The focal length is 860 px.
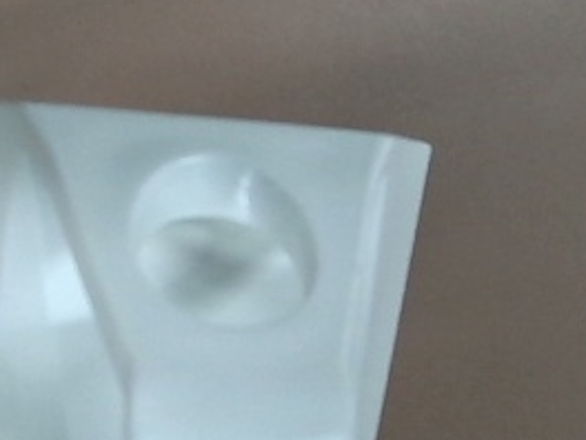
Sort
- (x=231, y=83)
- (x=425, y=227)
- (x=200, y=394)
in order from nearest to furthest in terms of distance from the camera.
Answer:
(x=200, y=394) → (x=231, y=83) → (x=425, y=227)

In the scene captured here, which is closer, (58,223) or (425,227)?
(58,223)

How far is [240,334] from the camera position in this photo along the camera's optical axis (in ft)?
0.411

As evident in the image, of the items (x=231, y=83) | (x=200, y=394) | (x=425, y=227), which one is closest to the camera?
(x=200, y=394)

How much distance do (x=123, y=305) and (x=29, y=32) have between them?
0.876ft

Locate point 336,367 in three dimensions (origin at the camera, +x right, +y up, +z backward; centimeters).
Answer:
(0.6, -2.1, -12.5)

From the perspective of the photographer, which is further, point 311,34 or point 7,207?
point 311,34

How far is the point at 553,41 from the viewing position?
0.438 meters

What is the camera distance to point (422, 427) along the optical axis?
0.443 metres

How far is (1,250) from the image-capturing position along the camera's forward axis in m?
0.122

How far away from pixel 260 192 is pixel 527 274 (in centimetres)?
34.1

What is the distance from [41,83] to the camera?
0.363 m

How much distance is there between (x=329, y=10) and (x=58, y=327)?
0.303 m

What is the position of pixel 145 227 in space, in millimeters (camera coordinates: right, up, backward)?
(-22, -1, -128)

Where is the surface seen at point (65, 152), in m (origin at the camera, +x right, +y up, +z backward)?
(-0.034, 0.010, -0.125)

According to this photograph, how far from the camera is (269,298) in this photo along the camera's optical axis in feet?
0.422

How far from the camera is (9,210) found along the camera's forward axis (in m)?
0.122

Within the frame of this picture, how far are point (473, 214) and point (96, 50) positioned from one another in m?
0.200

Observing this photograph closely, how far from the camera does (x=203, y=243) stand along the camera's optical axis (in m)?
0.131

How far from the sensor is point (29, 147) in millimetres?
124

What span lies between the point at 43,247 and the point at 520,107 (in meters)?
0.352

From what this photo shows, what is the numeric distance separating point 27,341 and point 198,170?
0.036 m

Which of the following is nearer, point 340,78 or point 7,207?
point 7,207
